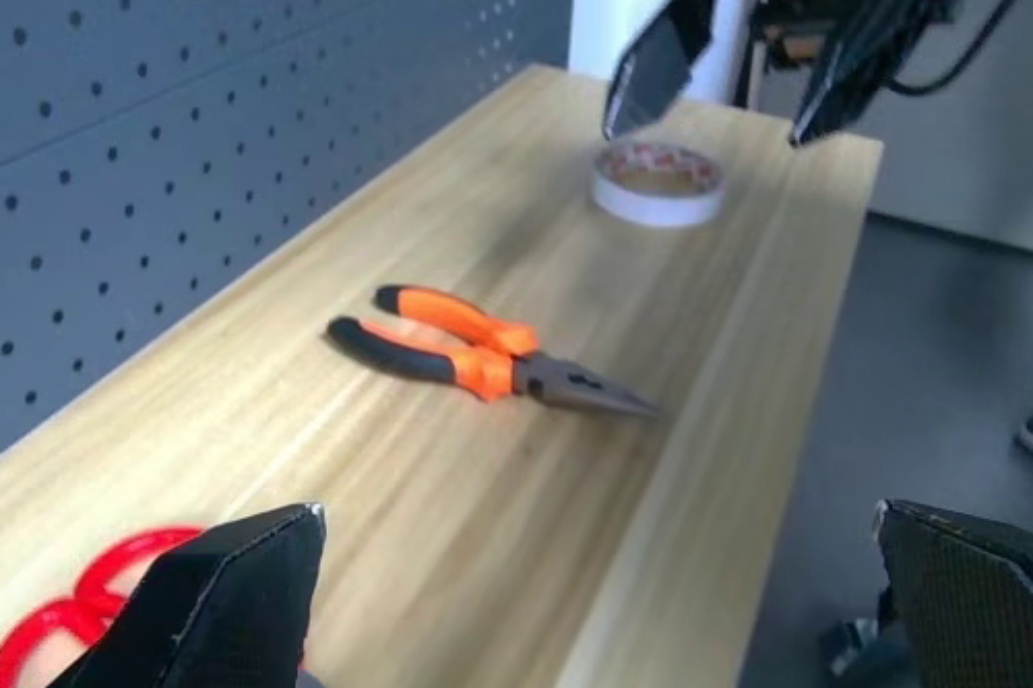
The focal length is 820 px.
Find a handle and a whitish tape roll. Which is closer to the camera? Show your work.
Handle: pixel (424, 304), depth ≈ 39.1 cm
Whitish tape roll: pixel (647, 184), depth ≈ 49.5 cm
Comparison: 39.1 < 49.5
Closer: handle
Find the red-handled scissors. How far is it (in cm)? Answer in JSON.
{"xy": [94, 608], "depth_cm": 26.5}
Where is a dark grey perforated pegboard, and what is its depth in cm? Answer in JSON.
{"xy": [102, 135], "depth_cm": 31.2}
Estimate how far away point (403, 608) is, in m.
0.282
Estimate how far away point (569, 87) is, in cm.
64.7
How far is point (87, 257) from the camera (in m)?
0.326
